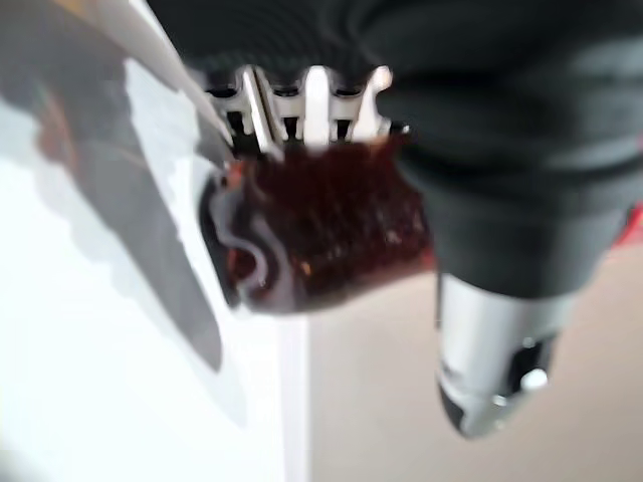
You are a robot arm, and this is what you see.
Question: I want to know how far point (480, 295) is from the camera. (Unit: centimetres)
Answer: 7.1 cm.

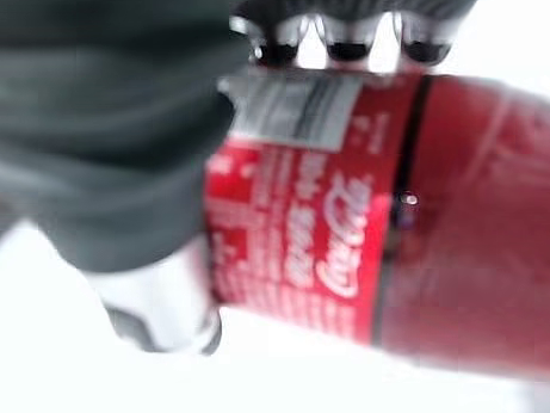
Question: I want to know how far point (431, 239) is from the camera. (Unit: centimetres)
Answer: 7.1 cm.

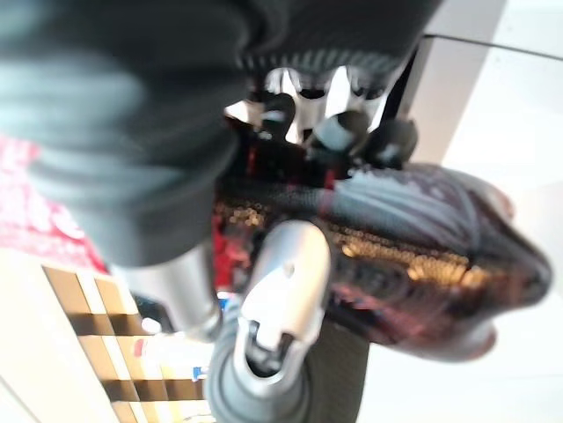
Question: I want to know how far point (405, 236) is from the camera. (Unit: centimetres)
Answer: 10.6 cm.

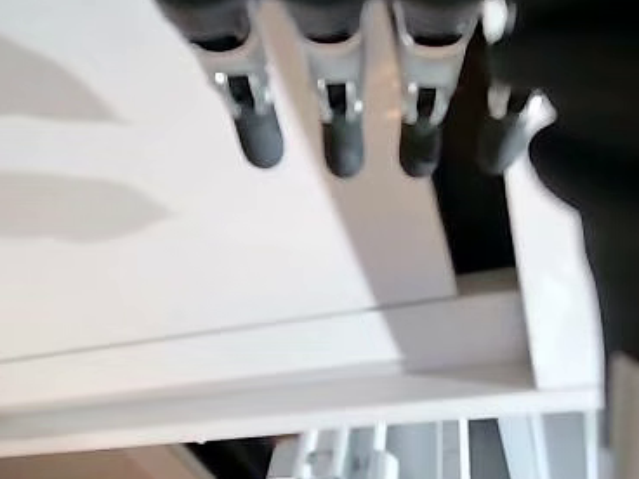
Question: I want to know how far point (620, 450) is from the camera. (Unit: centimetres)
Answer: 7.3 cm.

